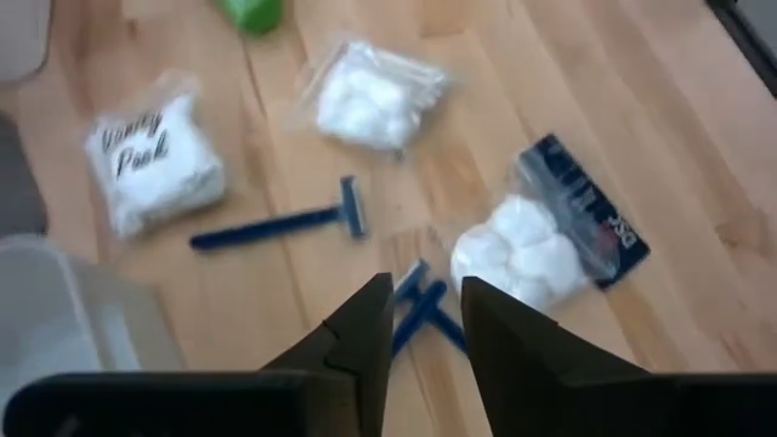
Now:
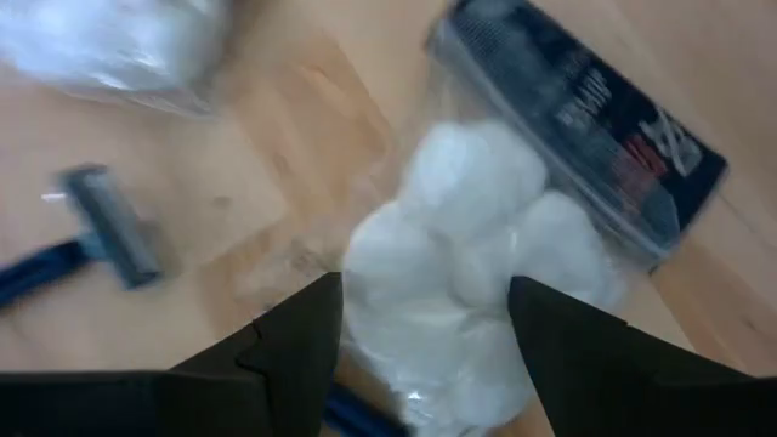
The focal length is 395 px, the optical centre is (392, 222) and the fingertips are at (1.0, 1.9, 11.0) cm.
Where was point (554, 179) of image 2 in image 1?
[561, 228]
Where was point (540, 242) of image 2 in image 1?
[551, 254]
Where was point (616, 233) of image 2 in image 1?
[589, 264]
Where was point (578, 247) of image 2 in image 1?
[568, 260]
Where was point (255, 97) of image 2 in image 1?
[424, 164]
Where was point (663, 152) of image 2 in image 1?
[617, 233]
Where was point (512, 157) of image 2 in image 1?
[544, 216]
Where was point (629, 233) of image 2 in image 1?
[595, 265]
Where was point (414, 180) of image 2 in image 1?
[495, 217]
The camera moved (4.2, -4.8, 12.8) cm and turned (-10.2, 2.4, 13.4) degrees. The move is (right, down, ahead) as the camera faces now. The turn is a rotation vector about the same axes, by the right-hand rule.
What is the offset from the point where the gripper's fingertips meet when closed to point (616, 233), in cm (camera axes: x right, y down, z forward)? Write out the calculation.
Same point in image 1: (589, 264)
Lens distortion: small
Without the rotation = (589, 264) rotated by (10.2, -2.4, -13.4) degrees = (566, 150)
Disparity in y = 150 − 233 = -83 px
Pixels from centre = 150 − 222 = -72 px
Depth = (focal length × move down − pixels from centre × move ahead) ÷ disparity = (395 × (-4.8) − (-72) × 12.8) ÷ (-83) = (-1896 − (-921.6)) ÷ (-83) = -974.4 ÷ (-83) = 11.7 cm
Right of the camera = (x − centre x) × depth ÷ focal length = (616 − 392) × 11.7 ÷ 395 = 6.6 cm
Down from the camera = (y − centre y) × depth ÷ focal length = (233 − 222) × 11.7 ÷ 395 = 0.3 cm
From the fingertips = (right, down, depth) − fingertips = (6.6, 0.3, 11.7) − (1.0, 1.9, 11.0) = (5.6, -1.6, 0.7) cm
Between the fingers? no
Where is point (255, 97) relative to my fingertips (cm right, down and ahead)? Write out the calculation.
Same point in image 1: (424, 164)
Lens distortion: small
Without the rotation = (424, 164) rotated by (10.2, -2.4, -13.4) degrees = (385, 86)
Disparity in x = 385 − 255 = 130 px
Pixels from centre = 385 − 392 = -7 px
Depth = (focal length × move right − pixels from centre × move ahead) ÷ disparity = (395 × 4.2 − (-7) × 12.8) ÷ 130 = (1659 − (-89.6)) ÷ 130 = 1748.6 ÷ 130 = 13.5 cm
Right of the camera = (x − centre x) × depth ÷ focal length = (255 − 392) × 13.5 ÷ 395 = -4.7 cm
Down from the camera = (y − centre y) × depth ÷ focal length = (97 − 222) × 13.5 ÷ 395 = -4.3 cm
From the fingertips = (right, down, depth) − fingertips = (-4.7, -4.3, 13.5) − (1.0, 1.9, 11.0) = (-5.7, -6.2, 2.5) cm
Between the fingers? no
